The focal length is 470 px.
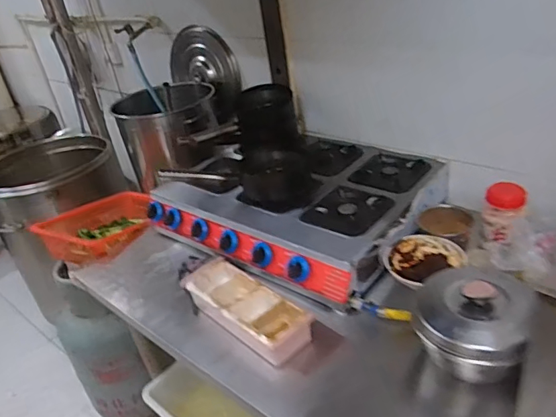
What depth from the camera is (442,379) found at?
891 millimetres

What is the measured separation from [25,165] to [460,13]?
69.50 inches

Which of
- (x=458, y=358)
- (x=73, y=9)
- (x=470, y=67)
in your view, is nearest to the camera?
(x=458, y=358)

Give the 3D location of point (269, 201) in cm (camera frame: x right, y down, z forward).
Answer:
(-2.2, -1.8, 124.7)

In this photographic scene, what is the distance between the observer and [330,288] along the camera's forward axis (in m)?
1.019

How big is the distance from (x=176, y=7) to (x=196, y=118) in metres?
0.536

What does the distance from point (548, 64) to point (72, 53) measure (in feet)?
6.245

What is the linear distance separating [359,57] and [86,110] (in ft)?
4.753

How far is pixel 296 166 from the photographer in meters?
1.244

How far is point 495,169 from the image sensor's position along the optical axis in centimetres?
131.1

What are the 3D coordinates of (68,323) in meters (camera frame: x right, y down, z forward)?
(-0.654, 0.361, 1.519)

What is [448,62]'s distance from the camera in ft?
4.207

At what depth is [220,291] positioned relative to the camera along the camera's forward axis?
42.06 inches

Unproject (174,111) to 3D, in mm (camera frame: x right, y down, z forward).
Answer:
(-331, -312, 1547)

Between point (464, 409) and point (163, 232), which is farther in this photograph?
point (163, 232)

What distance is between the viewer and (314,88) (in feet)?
5.094

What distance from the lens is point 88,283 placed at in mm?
1250

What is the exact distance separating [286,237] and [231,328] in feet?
0.784

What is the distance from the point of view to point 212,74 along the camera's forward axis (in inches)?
68.38

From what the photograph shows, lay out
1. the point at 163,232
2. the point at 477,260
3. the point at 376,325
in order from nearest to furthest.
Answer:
1. the point at 376,325
2. the point at 477,260
3. the point at 163,232

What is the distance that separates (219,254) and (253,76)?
2.401 ft

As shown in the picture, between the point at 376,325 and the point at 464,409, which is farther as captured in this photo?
the point at 376,325

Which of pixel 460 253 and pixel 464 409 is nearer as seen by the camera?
pixel 464 409
